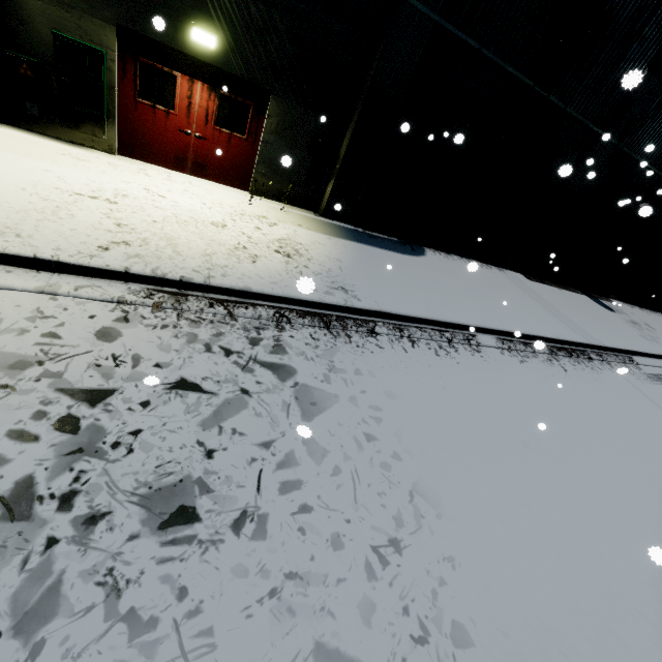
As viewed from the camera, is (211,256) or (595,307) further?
(595,307)

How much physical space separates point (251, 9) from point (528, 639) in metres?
10.4

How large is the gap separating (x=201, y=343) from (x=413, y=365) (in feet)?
11.5

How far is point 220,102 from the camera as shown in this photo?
747cm

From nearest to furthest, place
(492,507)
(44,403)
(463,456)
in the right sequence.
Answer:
(44,403) < (492,507) < (463,456)

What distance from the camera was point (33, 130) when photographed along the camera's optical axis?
6.80m

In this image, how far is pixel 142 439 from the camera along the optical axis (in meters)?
3.12

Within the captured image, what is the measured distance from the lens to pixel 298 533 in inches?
118

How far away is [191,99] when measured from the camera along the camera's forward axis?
287 inches

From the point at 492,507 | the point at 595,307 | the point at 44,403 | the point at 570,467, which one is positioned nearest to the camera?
the point at 44,403

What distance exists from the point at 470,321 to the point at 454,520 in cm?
485

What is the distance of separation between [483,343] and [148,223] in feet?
23.3

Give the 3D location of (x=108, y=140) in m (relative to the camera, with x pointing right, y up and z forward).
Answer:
(-4.87, 4.17, 7.24)

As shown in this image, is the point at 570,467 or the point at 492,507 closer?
the point at 492,507

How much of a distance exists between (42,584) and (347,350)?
4.13 meters

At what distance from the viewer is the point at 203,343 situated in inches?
171

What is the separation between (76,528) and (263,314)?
3.33 metres

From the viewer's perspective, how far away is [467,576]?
3254 millimetres

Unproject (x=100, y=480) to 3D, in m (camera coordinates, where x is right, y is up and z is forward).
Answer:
(-1.91, -1.24, 2.74)

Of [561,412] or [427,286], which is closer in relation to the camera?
[561,412]

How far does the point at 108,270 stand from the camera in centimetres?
443

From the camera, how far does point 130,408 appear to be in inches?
131

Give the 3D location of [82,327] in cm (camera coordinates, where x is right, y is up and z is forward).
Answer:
(-289, 4, 384)
